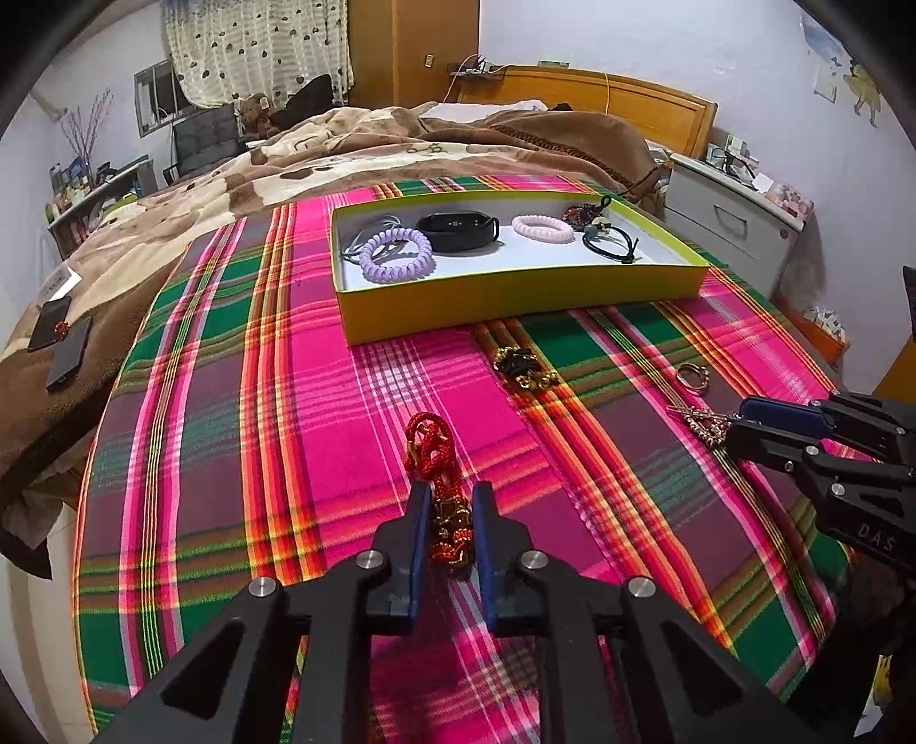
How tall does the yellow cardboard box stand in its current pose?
Around 34 mm

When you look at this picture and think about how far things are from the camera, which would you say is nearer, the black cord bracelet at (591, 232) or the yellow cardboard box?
The yellow cardboard box

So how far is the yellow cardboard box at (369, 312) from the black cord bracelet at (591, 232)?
Around 235 mm

